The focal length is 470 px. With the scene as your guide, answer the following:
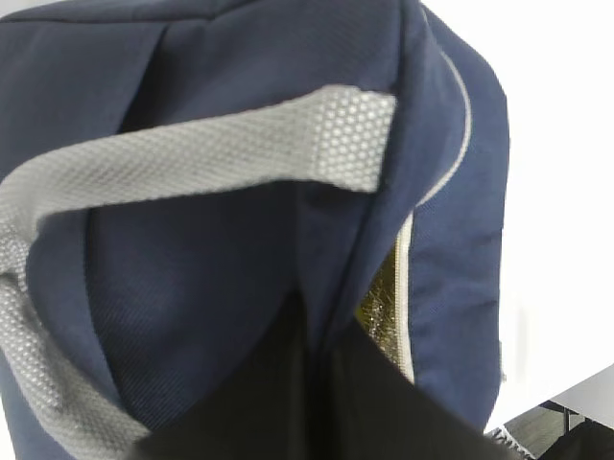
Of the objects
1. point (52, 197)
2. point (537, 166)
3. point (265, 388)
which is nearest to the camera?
point (265, 388)

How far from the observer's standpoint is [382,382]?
0.077 metres

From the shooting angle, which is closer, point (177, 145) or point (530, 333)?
point (177, 145)

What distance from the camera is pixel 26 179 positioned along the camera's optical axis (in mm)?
108

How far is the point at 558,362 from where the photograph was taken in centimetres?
57.8

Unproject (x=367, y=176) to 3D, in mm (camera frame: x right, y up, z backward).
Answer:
(12, 8, -96)

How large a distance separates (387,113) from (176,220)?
57 mm

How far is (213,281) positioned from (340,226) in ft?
0.126

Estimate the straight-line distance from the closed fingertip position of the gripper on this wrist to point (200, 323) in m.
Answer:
0.030

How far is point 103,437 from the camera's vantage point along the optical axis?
117 millimetres

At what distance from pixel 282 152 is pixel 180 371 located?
0.215 ft

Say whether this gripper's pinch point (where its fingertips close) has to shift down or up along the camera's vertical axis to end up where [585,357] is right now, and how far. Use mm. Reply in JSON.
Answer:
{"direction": "down", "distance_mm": 153}

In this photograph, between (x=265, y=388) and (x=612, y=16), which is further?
(x=612, y=16)

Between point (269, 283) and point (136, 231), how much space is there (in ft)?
0.115

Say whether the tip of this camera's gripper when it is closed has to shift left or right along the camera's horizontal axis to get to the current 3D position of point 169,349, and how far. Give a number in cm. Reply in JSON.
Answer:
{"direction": "left", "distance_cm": 3.7}

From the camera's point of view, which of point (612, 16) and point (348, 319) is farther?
point (612, 16)

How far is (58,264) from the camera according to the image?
0.117 m

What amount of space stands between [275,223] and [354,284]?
2.5 cm

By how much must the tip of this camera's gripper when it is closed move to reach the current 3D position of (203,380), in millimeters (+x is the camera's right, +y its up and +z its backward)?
(-29, -11, -2)

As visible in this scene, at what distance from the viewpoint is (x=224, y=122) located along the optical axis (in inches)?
3.75

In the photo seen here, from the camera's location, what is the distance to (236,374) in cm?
7.9

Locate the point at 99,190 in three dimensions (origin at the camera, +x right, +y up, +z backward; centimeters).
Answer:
(-4.6, 0.5, -10.5)

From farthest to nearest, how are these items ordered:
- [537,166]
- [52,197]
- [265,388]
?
[537,166] → [52,197] → [265,388]

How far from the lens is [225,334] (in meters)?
0.120

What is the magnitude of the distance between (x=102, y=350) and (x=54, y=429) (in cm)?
2.2

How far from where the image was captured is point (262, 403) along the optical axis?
69 mm

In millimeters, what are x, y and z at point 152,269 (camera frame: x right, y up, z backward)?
(-39, -14, -118)
